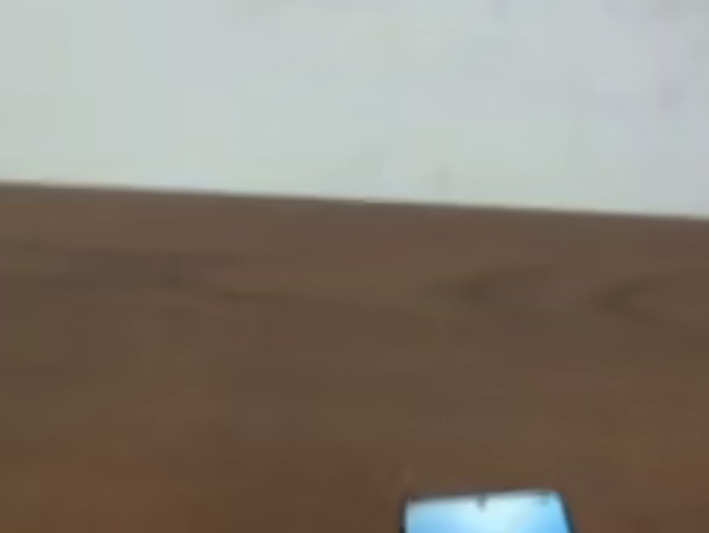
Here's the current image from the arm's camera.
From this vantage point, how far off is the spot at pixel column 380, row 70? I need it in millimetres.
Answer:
618 millimetres
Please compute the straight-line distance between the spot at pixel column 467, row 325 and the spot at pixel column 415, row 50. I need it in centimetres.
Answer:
19 centimetres
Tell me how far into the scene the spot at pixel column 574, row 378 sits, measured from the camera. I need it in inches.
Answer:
20 inches
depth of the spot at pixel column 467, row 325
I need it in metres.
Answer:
0.54 metres
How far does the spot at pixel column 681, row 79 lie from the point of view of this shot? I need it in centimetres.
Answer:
58 centimetres
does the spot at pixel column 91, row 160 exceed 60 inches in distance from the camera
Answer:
no
